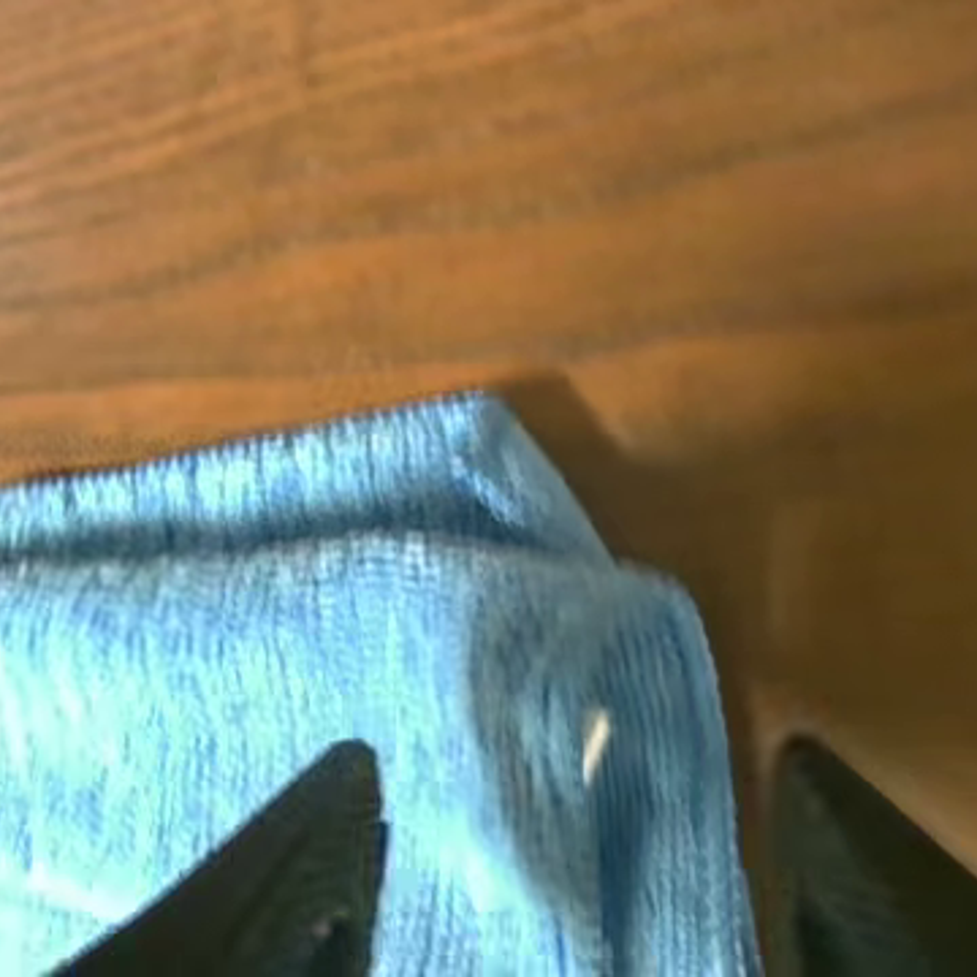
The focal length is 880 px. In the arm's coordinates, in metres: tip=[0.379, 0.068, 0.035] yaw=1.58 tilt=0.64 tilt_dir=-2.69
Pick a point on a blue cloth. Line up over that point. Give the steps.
Blue cloth: at (31, 677)
Going straight down, the gripper lands at: (623, 765)
Offset right in the image: about -0.107 m
Offset up in the image: about 0.009 m
Image right, in the arm's axes = (cos(yaw), sin(yaw)) = (cos(1.58), sin(1.58)) = (-0.009, 1.000)
Image up, in the arm's axes = (-sin(yaw), cos(yaw)) = (-1.000, -0.009)
Move = offset right * image right + offset up * image up = -0.107 * (-0.009, 1.000) + 0.009 * (-1.000, -0.009) = (-0.008, -0.107) m
Target = tip + move = (0.379, 0.068) + (-0.008, -0.107) = (0.371, -0.039) m
Distance to move = sqrt((-0.008)^2 + (-0.107)^2) = 0.107 m
Lined up to begin with (within 0.02 m)? 0.107 >= 0.02, so no
